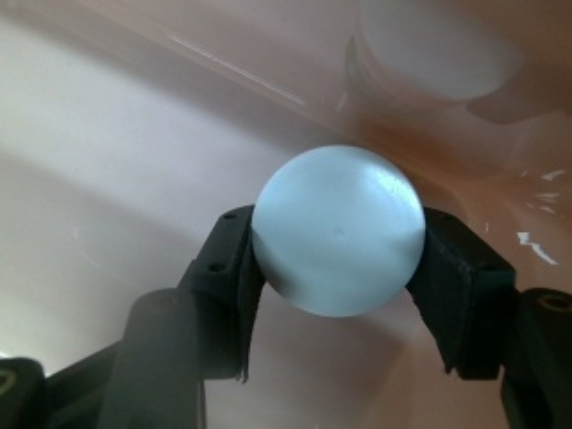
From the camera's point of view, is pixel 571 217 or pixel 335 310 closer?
pixel 335 310

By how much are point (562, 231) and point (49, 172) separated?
0.652ft

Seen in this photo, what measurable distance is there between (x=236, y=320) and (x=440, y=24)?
124mm

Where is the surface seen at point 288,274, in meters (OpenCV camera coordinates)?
(0.001, 0.013, 0.088)

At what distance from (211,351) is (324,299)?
0.027 meters

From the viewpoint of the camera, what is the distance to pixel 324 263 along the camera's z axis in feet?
0.281

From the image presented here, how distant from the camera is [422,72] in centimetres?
13.7

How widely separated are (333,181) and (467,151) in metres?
0.081

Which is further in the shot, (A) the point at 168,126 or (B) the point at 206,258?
(A) the point at 168,126

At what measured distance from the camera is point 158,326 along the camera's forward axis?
0.062 m

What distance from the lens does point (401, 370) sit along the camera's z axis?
158mm

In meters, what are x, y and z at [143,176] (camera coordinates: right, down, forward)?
(-0.054, -0.015, 0.150)

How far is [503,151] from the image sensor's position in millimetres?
141

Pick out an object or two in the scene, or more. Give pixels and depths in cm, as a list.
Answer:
- pale blue ball (336, 242): 8.5 cm

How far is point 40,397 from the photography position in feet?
0.178

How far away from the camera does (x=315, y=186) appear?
0.281 ft

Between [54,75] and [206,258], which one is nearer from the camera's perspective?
[206,258]

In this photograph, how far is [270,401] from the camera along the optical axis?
16.3 cm
